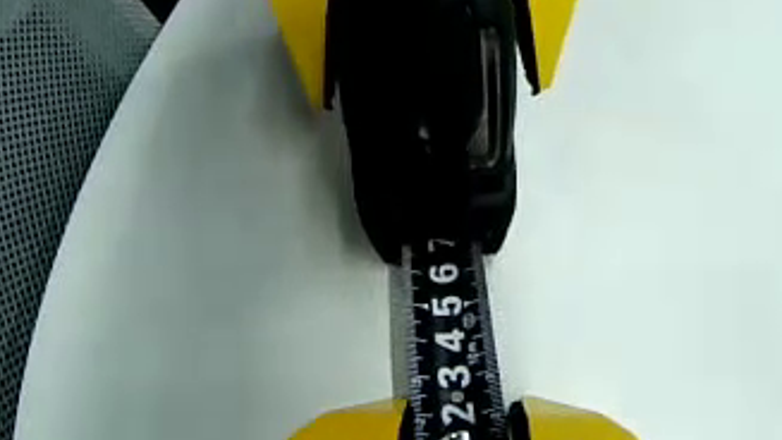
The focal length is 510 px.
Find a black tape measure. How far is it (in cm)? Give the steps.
Position in the image: (455, 364)
Edge pixels: (407, 372), (496, 367)
Apparent size = √((496 - 407)² + (372 - 367)²) = 89 px
Physical size ≈ 2.2 cm
Distance = focal length × physical size / apparent size = 510 × 2.2 / 89 = 12.6 cm
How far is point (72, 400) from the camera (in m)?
0.119
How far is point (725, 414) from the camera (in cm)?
11.9
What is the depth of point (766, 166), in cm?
17.7
